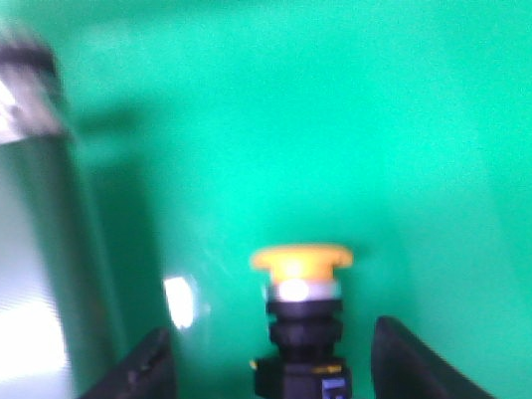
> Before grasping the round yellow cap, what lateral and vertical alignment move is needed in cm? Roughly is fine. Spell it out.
Right by one centimetre / up by zero centimetres
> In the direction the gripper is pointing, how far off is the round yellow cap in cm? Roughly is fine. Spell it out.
Five centimetres
